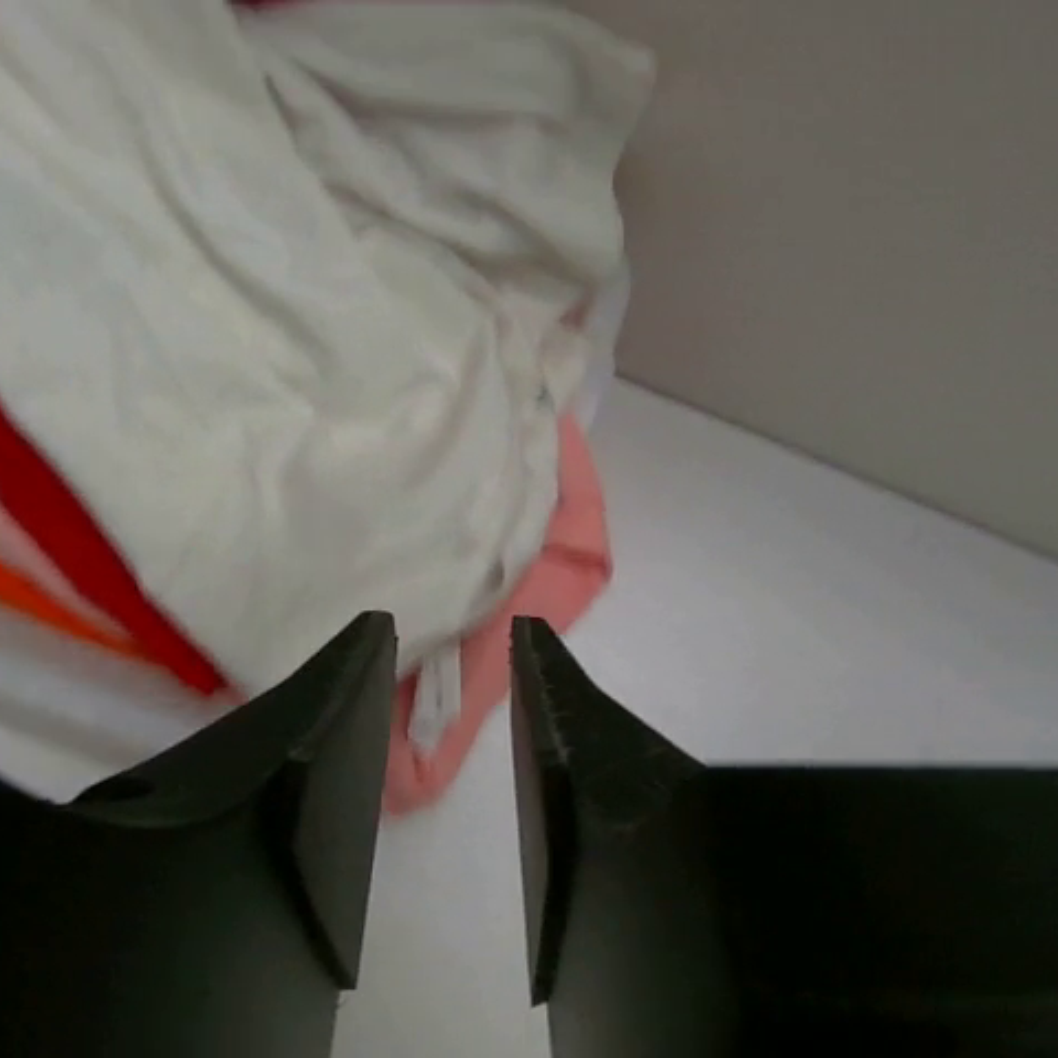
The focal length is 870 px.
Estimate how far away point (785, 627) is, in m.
0.436
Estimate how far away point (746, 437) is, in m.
0.460
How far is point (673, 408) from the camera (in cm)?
45.8
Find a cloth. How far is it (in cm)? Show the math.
Position in the image: (571, 571)
Edge pixels: (399, 812), (598, 479)
Apparent span = √((598 - 399)² + (812 - 479)²) = 388 px
Actual span ≈ 13.7 cm
Distance from the camera = focal length · actual span / apparent span = 870 · 13.7 / 388 = 30.7 cm
